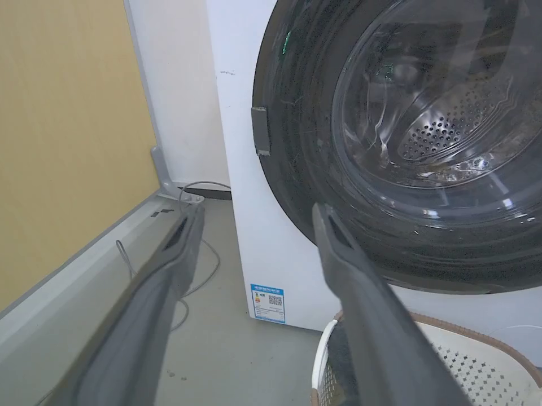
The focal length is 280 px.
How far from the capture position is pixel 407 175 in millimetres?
413

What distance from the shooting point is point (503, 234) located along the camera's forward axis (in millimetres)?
356

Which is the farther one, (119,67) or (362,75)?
(119,67)

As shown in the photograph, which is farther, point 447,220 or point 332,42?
point 447,220

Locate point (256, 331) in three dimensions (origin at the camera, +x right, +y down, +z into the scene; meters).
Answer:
(-0.034, 0.300, 0.644)

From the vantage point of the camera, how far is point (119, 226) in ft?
3.183

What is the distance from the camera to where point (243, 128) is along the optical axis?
391 millimetres

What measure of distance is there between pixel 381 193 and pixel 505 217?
0.526 feet

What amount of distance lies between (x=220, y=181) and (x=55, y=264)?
24.34 inches

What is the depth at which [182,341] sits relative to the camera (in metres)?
0.636

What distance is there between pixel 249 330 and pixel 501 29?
681mm

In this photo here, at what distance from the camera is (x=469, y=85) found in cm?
33.4

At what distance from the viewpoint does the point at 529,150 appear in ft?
1.162

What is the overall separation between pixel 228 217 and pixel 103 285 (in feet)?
1.515

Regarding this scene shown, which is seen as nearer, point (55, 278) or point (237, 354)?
point (237, 354)

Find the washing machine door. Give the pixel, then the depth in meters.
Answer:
(470, 146), 0.374 meters

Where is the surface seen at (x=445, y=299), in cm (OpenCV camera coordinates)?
(29.2, 16.1, 46.2)

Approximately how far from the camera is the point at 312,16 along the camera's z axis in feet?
0.922
